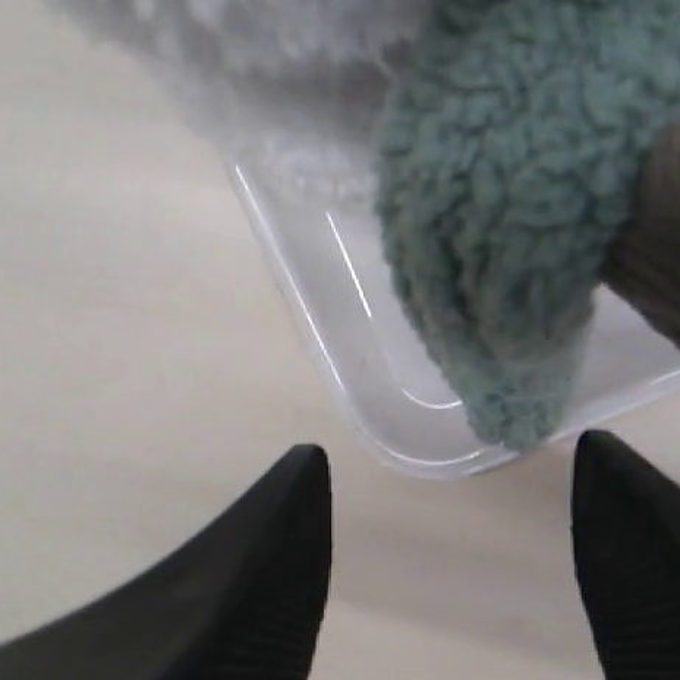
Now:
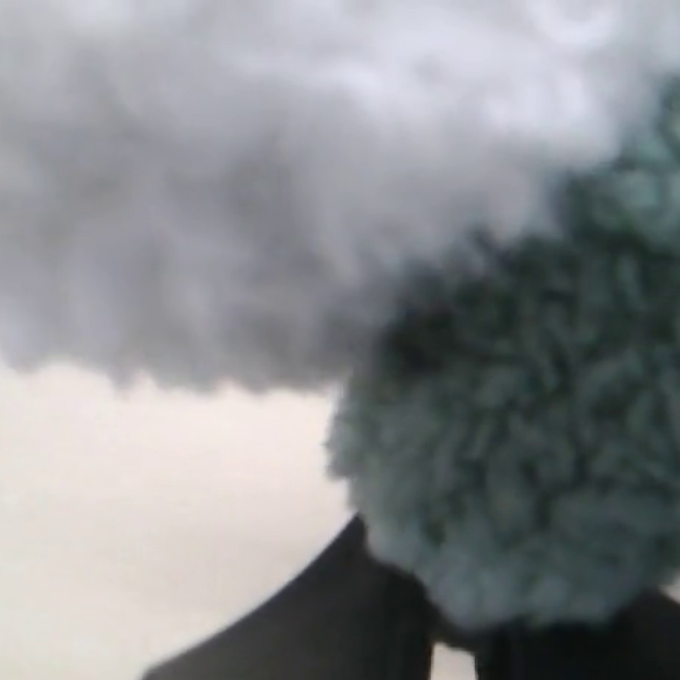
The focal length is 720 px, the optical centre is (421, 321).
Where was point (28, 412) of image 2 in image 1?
out of view
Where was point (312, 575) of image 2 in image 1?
on the gripper
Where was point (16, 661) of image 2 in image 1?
out of view
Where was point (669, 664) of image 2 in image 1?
on the gripper
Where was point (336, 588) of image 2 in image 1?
on the gripper
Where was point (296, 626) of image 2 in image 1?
on the gripper
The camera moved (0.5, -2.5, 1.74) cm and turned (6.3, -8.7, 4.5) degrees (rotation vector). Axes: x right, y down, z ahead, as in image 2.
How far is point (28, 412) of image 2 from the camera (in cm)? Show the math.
Same point in image 1: out of view, so can't triangulate
Estimated depth: about 25.3 cm
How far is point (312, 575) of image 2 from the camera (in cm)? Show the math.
Same point in image 1: it moves with the camera, so can't triangulate
Estimated depth: about 7.5 cm
